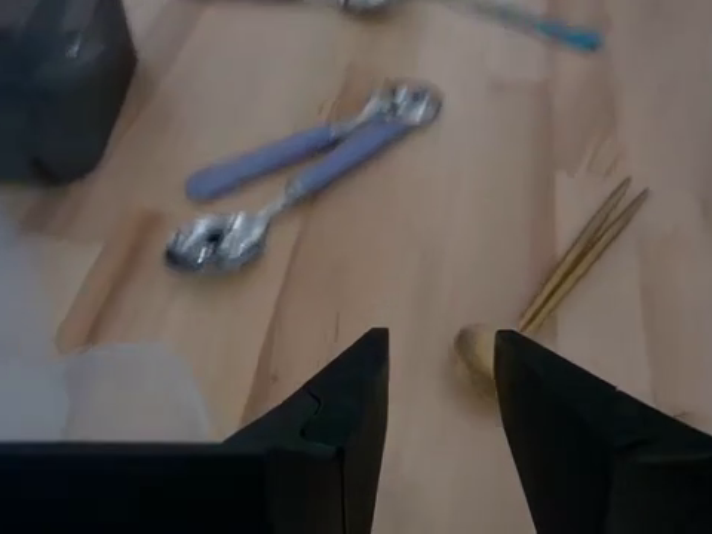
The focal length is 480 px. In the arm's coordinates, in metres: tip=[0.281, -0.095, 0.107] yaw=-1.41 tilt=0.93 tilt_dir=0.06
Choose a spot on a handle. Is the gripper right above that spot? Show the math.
Handle: at (214, 180)
Where the gripper would land: (394, 461)
Offset right in the picture ≈ -0.102 m
Offset up in the picture ≈ 0.140 m
Picture right, in the arm's axes = (cos(yaw), sin(yaw)) = (cos(-1.41), sin(-1.41)) = (0.160, -0.987)
Picture up, in the arm's axes = (-sin(yaw), cos(yaw)) = (0.987, 0.160)
Move = offset right * picture right + offset up * picture up = -0.102 * (0.160, -0.987) + 0.140 * (0.987, 0.160) = (0.122, 0.123) m
Goal = tip + move = (0.281, -0.095) + (0.122, 0.123) = (0.403, 0.028) m
Distance to move = sqrt(0.122^2 + 0.123^2) = 0.173 m
Lined up (within 0.02 m)? 0.173 >= 0.02, so no
